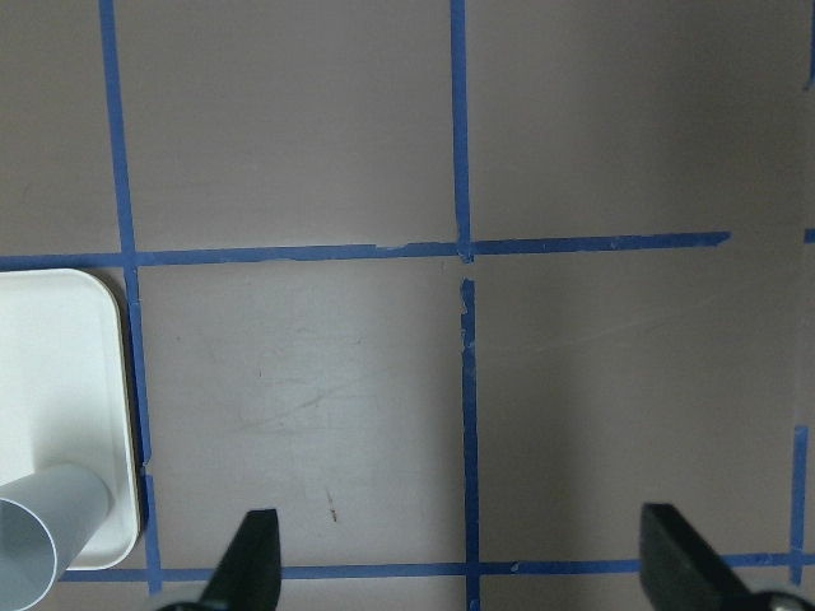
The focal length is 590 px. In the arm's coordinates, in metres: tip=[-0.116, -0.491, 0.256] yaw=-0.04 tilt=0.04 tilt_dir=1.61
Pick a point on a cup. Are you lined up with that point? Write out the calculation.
Cup: pixel (55, 508)
Spot straight below the gripper: (432, 361)
Error right in the picture ≈ -0.243 m
Error up in the picture ≈ -0.082 m
Picture right, in the arm's axes = (cos(yaw), sin(yaw)) = (cos(-0.04), sin(-0.04)) = (0.999, -0.040)
Picture up, in the arm's axes = (-sin(yaw), cos(yaw)) = (0.040, 0.999)
Move = error right × picture right + error up × picture up = -0.243 × (0.999, -0.040) + (-0.082) × (0.040, 0.999) = (-0.246, -0.072) m
Goal = tip + move = (-0.116, -0.491) + (-0.246, -0.072) = (-0.362, -0.563) m
Distance to move = √((-0.246)² + (-0.072)²) = 0.256 m
Lined up (within 0.02 m)? 0.256 ≥ 0.02, so no
